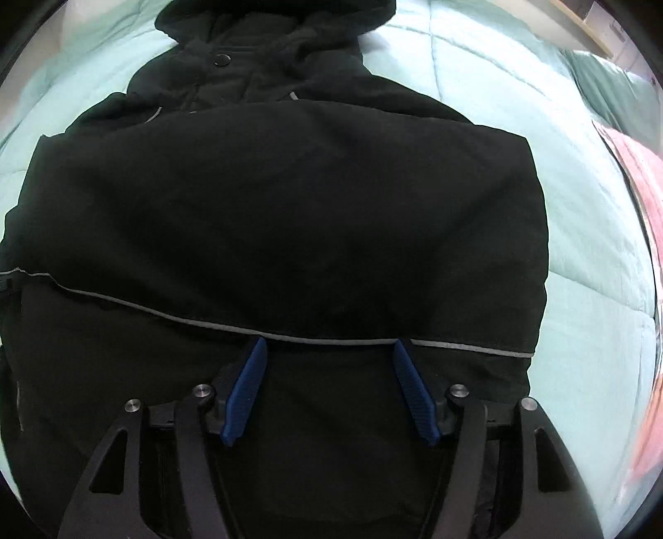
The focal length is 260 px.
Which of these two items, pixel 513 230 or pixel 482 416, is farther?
pixel 513 230

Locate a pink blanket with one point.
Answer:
(639, 174)

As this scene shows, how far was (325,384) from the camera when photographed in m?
0.107

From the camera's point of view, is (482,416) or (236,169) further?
(236,169)

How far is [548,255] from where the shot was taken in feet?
0.342

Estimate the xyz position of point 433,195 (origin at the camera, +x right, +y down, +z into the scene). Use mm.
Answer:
(47, -37, 103)

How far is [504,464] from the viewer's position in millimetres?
49

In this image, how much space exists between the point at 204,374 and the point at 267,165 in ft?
0.318

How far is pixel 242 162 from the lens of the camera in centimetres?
10.0

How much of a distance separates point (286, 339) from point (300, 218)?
55 mm

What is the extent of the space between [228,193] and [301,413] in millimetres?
100

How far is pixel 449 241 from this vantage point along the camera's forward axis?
10.5 centimetres

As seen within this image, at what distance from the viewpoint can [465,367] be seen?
10.2 centimetres

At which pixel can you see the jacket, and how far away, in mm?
(269, 207), 103 mm

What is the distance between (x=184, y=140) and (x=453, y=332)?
0.162 m

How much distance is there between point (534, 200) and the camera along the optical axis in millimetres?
106

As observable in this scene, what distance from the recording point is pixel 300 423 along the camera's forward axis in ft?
0.311

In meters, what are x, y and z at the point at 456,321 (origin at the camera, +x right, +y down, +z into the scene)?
(0.059, 0.019, 0.107)
